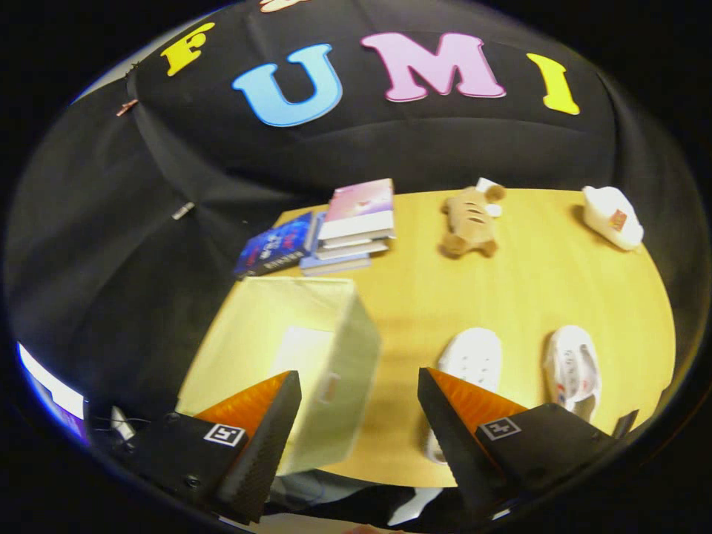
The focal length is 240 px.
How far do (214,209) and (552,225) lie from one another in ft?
3.98

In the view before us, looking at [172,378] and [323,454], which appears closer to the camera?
[323,454]

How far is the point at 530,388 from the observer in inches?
9.17

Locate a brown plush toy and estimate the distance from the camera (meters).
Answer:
(469, 222), 0.452 meters

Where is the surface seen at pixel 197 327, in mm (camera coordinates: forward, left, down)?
(868, 692, 293)

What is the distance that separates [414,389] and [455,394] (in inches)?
9.71

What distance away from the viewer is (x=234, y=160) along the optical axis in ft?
2.51

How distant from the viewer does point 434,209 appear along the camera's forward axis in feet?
2.11

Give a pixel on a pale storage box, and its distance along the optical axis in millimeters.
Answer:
(294, 356), 417 millimeters

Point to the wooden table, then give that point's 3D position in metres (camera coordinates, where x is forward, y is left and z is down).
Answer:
(472, 297), at (0.393, -0.205, 0.059)

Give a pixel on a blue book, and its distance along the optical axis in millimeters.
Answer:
[275, 248], 608 millimeters

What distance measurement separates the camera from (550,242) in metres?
0.41

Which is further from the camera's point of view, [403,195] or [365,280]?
[403,195]

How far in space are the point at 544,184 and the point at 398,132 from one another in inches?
20.66

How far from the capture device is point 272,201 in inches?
35.87

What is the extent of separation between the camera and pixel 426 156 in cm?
64.9

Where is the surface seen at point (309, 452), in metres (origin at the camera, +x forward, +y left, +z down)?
(0.175, 0.049, 0.216)

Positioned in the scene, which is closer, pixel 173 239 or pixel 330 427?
pixel 330 427

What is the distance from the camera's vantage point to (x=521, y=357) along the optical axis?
277mm

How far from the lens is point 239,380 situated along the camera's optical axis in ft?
1.10

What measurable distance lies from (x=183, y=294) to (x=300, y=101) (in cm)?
94.3
